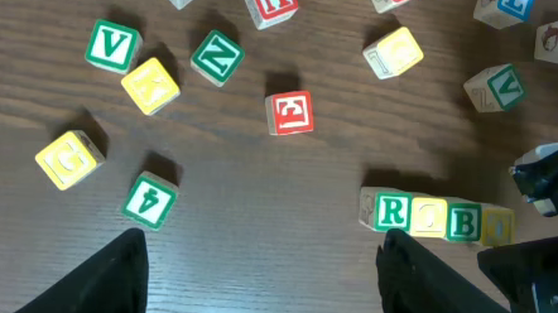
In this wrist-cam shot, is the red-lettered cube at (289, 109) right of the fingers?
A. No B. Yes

B. Yes

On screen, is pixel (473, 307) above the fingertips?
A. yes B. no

B. no

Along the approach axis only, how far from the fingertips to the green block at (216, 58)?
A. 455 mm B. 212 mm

B. 212 mm

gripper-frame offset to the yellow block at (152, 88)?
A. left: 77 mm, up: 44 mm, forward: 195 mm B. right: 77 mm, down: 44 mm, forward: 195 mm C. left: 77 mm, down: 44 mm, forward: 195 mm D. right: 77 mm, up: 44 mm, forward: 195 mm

C. left: 77 mm, down: 44 mm, forward: 195 mm

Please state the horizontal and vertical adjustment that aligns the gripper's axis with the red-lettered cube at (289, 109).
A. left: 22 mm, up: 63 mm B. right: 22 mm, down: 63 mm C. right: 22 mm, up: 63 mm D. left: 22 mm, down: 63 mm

B. right: 22 mm, down: 63 mm

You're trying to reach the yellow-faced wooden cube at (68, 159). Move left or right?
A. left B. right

A. left

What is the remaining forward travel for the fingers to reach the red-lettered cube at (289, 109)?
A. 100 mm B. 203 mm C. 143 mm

B. 203 mm

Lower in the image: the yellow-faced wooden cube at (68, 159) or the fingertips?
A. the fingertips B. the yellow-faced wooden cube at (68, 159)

A. the fingertips

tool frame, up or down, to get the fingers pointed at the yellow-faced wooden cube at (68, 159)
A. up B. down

B. down

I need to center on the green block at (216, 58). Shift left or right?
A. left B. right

A. left

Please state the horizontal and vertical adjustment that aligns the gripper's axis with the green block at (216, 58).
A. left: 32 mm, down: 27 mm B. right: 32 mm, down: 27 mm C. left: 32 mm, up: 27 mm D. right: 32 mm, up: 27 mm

A. left: 32 mm, down: 27 mm

